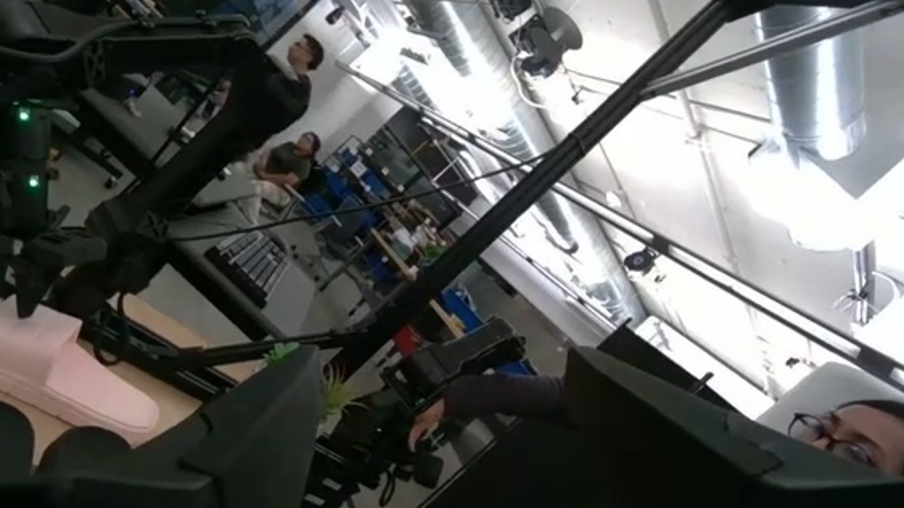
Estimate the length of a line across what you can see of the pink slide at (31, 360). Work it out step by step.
True size ≈ 9.7 cm
Endpoints: (15, 396), (56, 310)
Size in the image = √((56 - 15)² + (396 - 310)²) = 95 px
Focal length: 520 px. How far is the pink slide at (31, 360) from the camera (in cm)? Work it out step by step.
Depth = focal length × true size / size in the image = 520 × 9.7 / 95 = 53.1 cm
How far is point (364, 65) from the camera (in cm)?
489.6
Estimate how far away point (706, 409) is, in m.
0.08
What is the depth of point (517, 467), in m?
2.62
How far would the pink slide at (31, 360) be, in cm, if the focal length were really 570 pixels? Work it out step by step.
Depth = focal length × true size / size in the image = 570 × 9.7 / 95 = 58.2 cm
